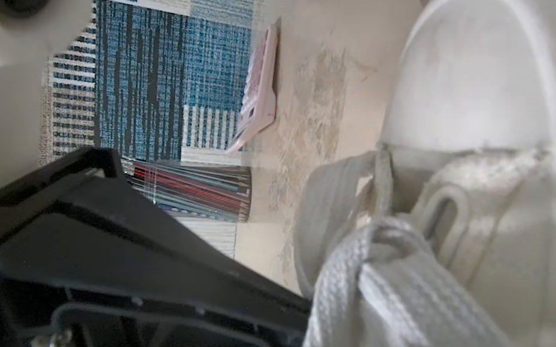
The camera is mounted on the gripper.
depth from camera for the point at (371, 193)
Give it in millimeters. 119
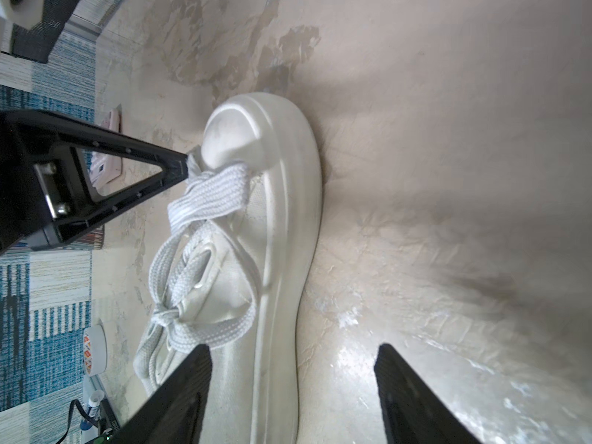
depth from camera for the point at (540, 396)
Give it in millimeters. 99
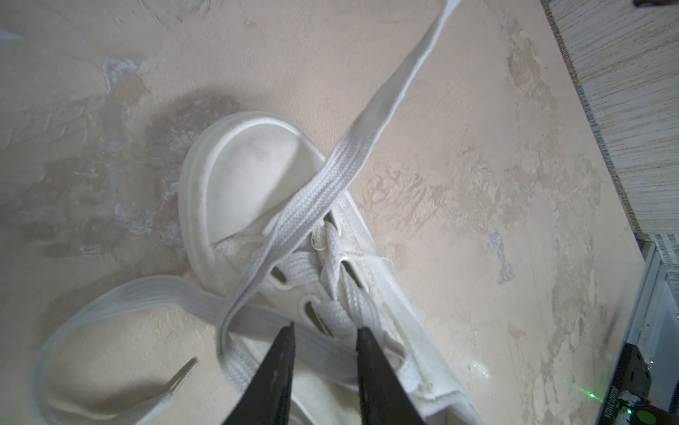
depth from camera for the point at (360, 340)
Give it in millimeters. 88
